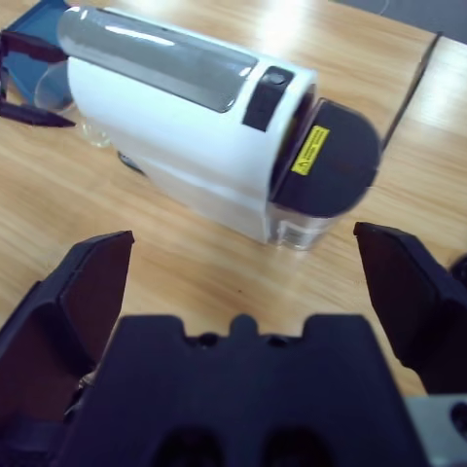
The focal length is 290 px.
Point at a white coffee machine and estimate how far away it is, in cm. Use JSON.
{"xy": [218, 119], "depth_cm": 20.7}
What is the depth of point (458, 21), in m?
1.32
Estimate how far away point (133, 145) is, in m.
0.28
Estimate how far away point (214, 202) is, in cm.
31.6
